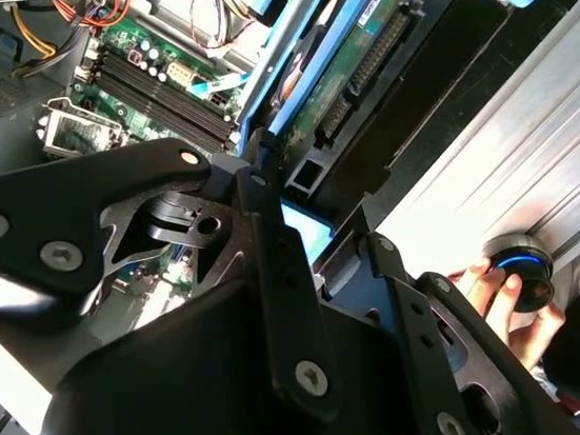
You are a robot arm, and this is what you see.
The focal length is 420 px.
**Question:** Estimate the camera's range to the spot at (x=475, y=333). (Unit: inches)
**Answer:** 4.2 inches

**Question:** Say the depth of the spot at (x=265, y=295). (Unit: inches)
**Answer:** 3.0 inches

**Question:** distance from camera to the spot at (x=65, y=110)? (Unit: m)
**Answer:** 0.373 metres

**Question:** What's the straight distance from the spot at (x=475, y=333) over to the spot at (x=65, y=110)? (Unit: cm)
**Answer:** 39.1 centimetres

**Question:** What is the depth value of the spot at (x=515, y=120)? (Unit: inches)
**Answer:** 14.8 inches

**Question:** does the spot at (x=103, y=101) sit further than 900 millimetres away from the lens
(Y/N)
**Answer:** N

